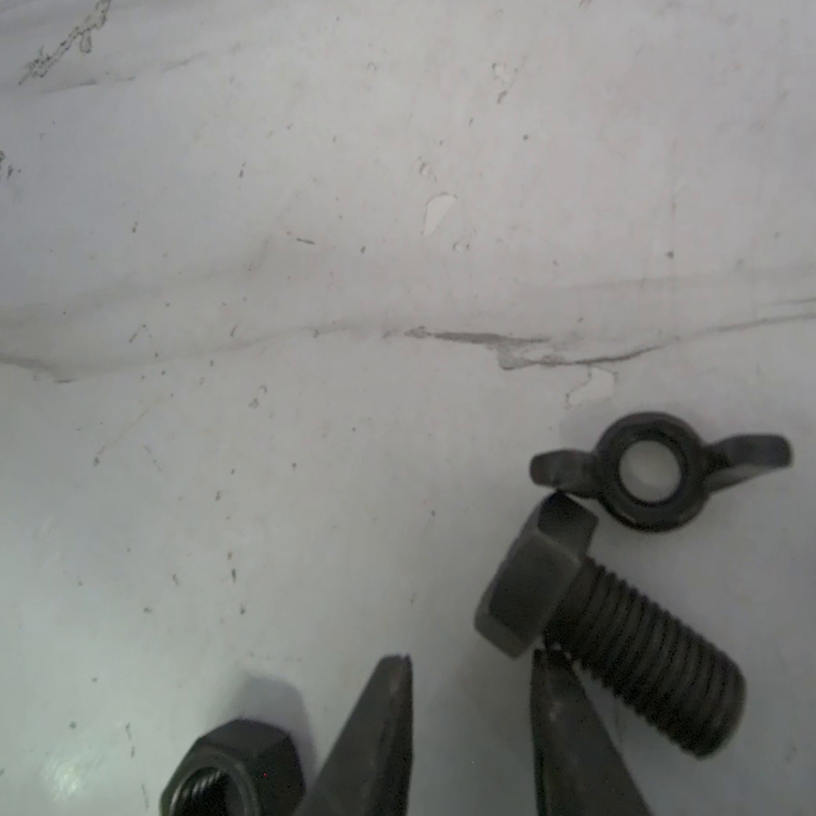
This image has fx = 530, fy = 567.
In a vertically flipped version of this photo, is the black wing nut at (661, 466) on the right or left?
Answer:
right
If the black wing nut at (661, 466) swapped spots with whatever lies at the centre of the frame, would the centre item head left or right?
Answer:
right
If the picture loses rows of pixels from its top, does the black wing nut at (661, 466) outlast the black hex bolt at (608, 624)?
Answer:
no
